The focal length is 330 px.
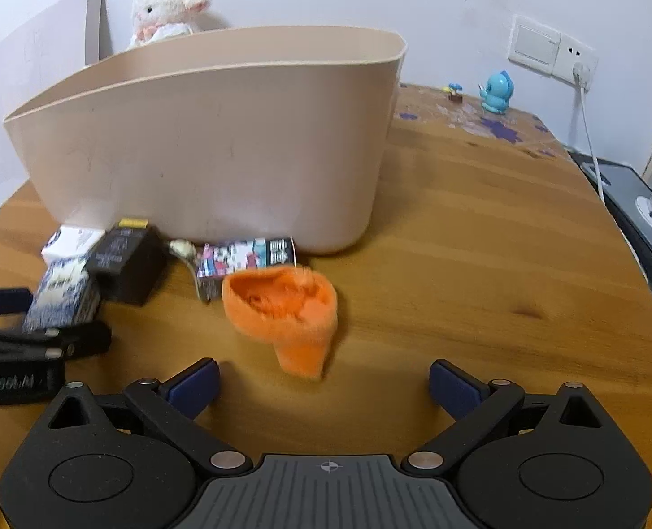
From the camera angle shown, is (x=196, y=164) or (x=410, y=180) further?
(x=410, y=180)

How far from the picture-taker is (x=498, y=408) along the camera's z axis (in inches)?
2.83

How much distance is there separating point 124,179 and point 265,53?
0.647ft

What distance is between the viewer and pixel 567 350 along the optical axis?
0.511 ft

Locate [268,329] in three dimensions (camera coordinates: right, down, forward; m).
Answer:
(-0.025, 0.028, 0.141)

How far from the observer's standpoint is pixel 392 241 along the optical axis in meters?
0.216

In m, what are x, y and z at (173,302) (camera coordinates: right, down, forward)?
(-0.088, 0.021, 0.178)

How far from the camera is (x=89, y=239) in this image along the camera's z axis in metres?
0.196

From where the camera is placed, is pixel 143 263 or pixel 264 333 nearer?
pixel 264 333

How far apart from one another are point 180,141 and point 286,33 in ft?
0.651

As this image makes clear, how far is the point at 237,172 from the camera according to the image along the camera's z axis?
0.152 metres

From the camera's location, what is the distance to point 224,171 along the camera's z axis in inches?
5.97

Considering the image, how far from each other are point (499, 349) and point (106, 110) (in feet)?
0.776

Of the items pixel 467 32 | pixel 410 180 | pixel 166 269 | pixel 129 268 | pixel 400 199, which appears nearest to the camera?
pixel 129 268

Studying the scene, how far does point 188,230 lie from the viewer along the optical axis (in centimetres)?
18.7

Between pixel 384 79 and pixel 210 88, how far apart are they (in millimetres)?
72

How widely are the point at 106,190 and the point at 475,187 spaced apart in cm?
28.5

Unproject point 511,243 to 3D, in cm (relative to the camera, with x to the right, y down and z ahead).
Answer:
(13.6, -1.7, 21.9)

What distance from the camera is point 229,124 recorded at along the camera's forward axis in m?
0.132

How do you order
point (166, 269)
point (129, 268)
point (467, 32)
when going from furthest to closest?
point (467, 32)
point (166, 269)
point (129, 268)

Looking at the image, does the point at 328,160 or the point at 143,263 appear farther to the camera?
the point at 143,263

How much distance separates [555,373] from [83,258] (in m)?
0.291

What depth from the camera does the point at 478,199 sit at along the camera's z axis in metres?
0.257
